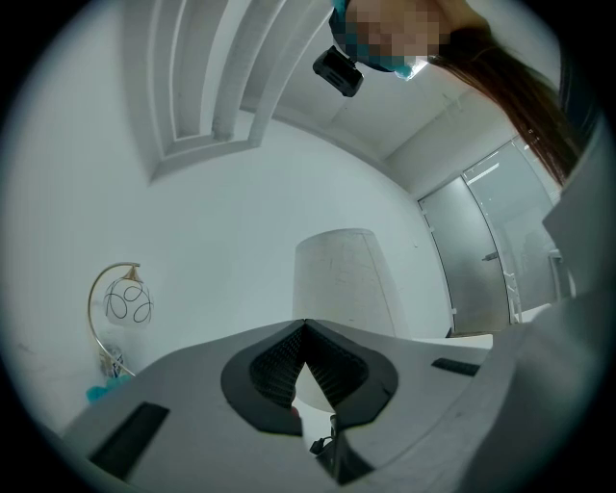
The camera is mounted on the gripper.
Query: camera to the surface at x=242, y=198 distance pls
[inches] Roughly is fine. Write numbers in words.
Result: Twenty-six inches
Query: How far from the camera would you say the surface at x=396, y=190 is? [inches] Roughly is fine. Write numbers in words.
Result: Seventy-seven inches
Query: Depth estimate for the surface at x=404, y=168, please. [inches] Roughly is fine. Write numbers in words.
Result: Ninety-six inches
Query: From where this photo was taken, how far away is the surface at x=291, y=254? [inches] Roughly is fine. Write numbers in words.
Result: Twenty-seven inches
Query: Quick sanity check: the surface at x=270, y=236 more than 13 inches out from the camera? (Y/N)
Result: Y
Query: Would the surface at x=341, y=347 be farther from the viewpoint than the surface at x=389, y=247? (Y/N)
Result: N
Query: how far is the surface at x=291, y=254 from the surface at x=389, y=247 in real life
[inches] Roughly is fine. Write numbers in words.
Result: Thirty-seven inches
